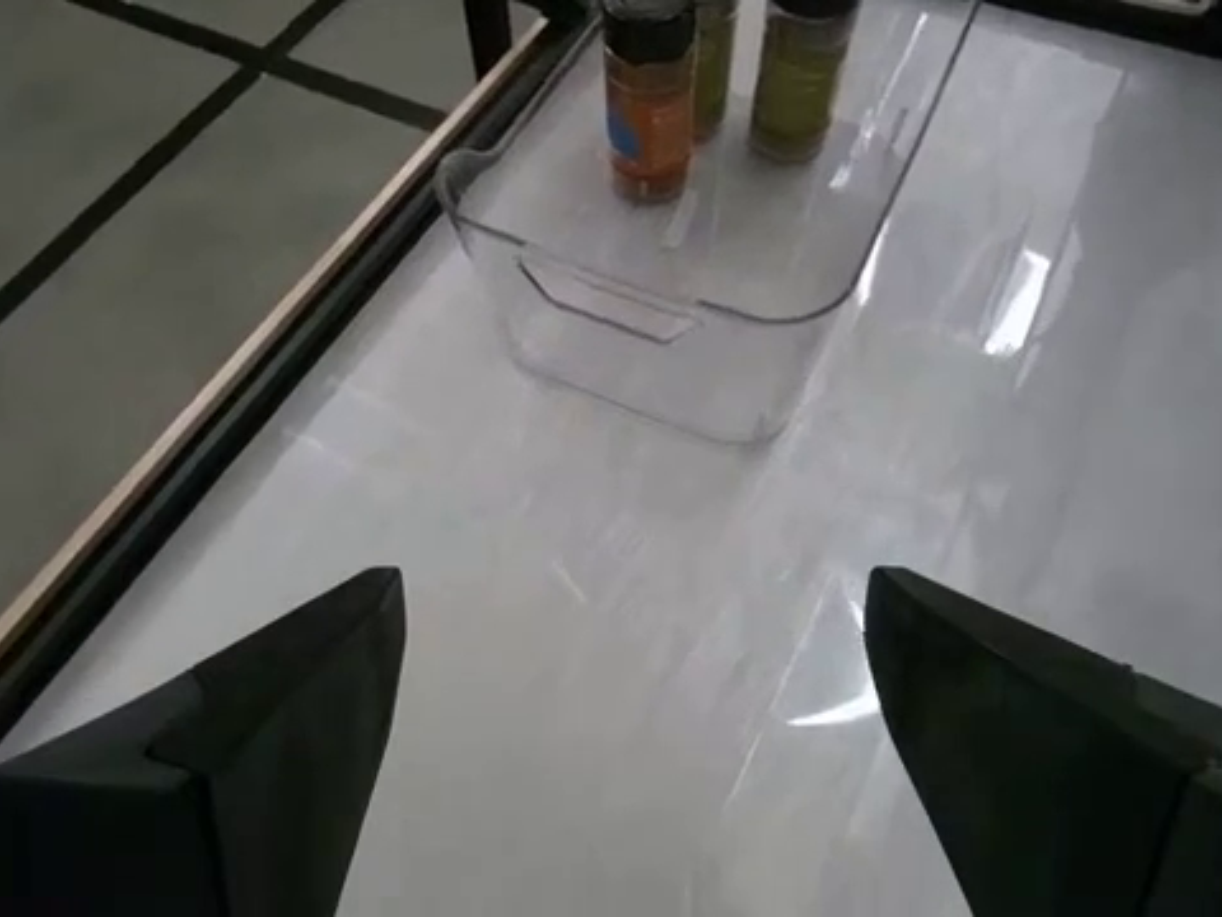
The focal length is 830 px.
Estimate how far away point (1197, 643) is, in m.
0.322
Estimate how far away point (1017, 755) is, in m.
0.077
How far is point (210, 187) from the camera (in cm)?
170.9
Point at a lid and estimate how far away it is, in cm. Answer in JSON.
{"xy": [655, 39], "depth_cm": 37.1}
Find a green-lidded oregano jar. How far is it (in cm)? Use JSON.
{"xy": [785, 118], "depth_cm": 44.0}
